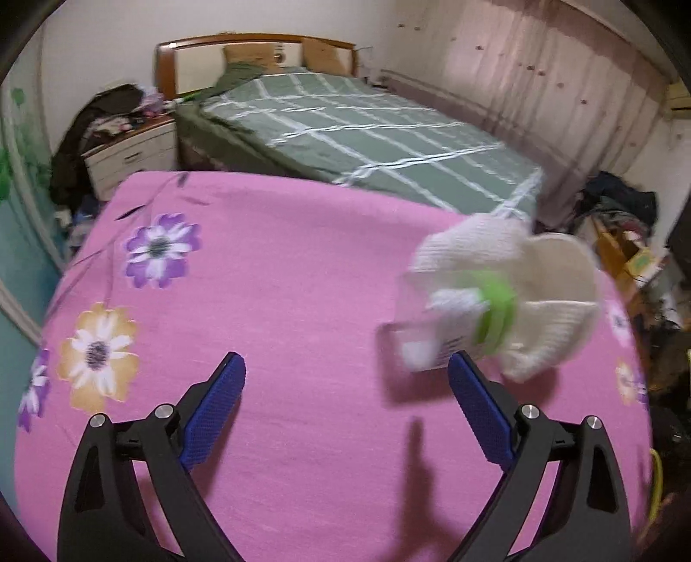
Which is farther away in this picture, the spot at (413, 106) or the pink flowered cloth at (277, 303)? spot at (413, 106)
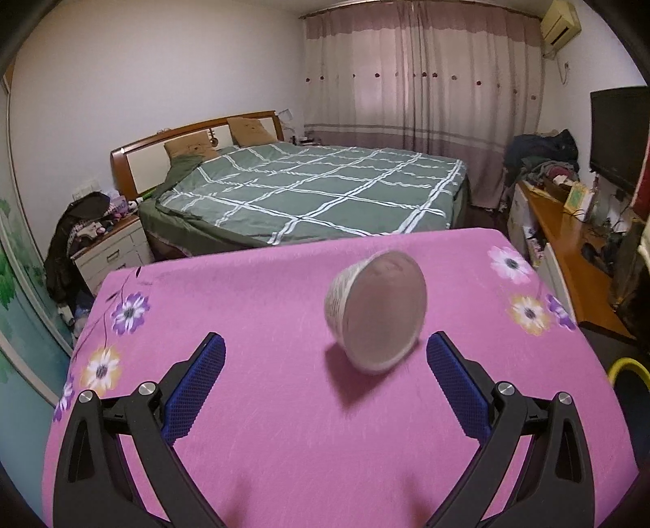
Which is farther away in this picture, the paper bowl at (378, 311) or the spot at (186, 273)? spot at (186, 273)
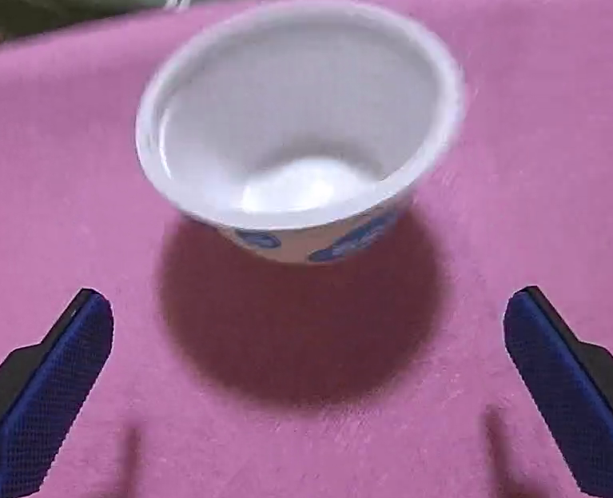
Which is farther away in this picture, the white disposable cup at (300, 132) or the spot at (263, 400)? white disposable cup at (300, 132)
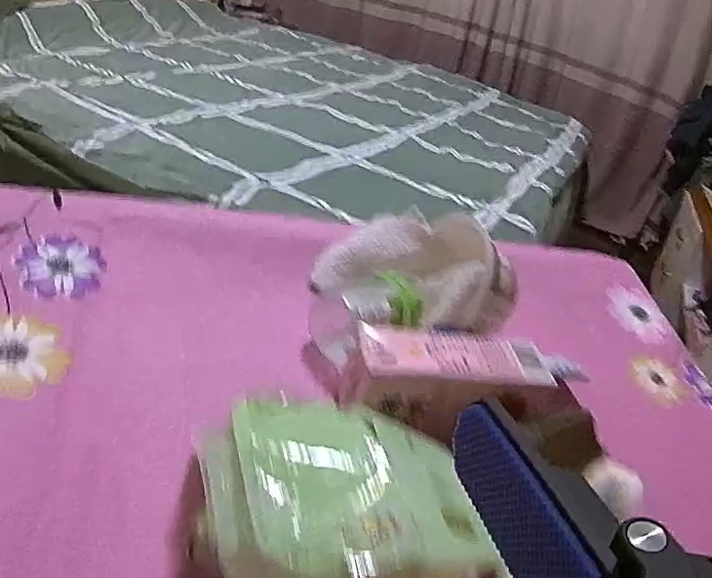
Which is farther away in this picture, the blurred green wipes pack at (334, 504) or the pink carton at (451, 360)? pink carton
